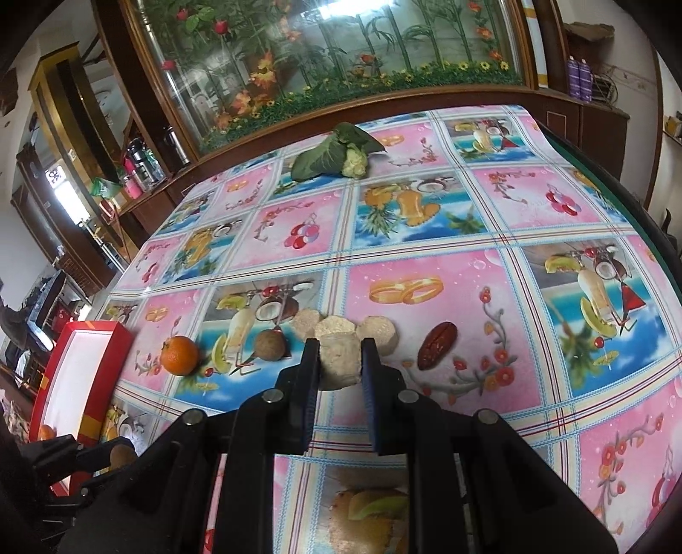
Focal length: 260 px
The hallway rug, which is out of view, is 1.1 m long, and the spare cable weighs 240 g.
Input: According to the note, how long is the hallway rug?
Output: 1.1 m
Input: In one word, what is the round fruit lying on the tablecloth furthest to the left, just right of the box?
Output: Orange
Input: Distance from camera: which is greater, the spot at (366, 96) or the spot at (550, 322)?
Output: The spot at (366, 96).
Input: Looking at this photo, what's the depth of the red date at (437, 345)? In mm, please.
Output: Approx. 138 millimetres.
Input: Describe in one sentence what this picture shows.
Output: A black gripper holds a pale chunk over a table with a colourful patterned tablecloth, where fruit, a dark red date, more pale pieces and a leafy green vegetable lie, with a red-rimmed box at the left.
